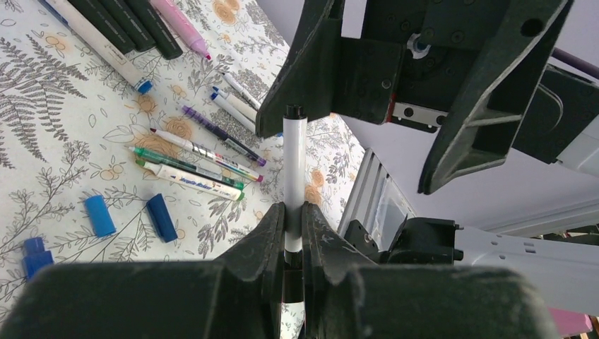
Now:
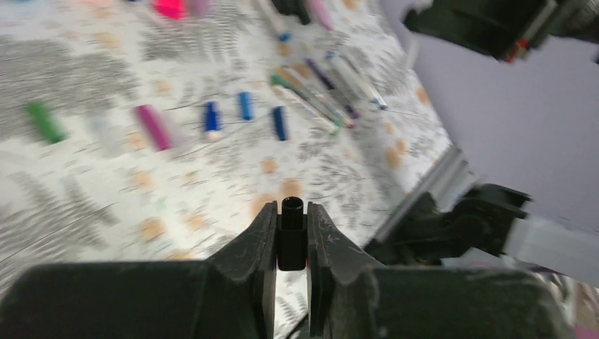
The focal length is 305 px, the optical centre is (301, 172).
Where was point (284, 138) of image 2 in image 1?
[169, 237]
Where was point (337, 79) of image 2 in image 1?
[230, 120]
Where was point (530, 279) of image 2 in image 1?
on the gripper
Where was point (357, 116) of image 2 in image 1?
[263, 161]
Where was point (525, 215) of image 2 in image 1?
[461, 256]
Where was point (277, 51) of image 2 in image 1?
[138, 108]
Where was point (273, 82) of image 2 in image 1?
[137, 161]
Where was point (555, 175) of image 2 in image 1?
hidden
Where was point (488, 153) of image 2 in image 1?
[400, 153]
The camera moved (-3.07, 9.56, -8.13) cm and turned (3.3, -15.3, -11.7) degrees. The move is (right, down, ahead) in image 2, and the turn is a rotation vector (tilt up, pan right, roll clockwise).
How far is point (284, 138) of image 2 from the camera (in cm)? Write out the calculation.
Same point in image 1: (169, 237)
Lens distortion: small
Corrected for the turn = (169, 237) rotated by (-3.3, 15.3, 11.7) degrees = (245, 231)
Parallax in y = 231 - 138 = 93 px
Pixels from centre = 231 - 172 = 59 px
Depth = (focal length * move down - pixels from centre * move ahead) / parallax = (305 * 9.56 - 59 * (-8.13)) / 93 = (2915.8 - (-479.67)) / 93 = 3395.47 / 93 = 36.5 cm
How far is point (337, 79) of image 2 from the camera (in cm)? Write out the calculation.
Same point in image 1: (230, 120)
Lens distortion: small
Corrected for the turn = (230, 120) rotated by (-3.3, 15.3, 11.7) degrees = (322, 134)
Parallax in y = 134 - 79 = 55 px
Pixels from centre = 134 - 172 = -38 px
Depth = (focal length * move down - pixels from centre * move ahead) / parallax = (305 * 9.56 - (-38) * (-8.13)) / 55 = (2915.8 - 308.94) / 55 = 2606.86 / 55 = 47.4 cm
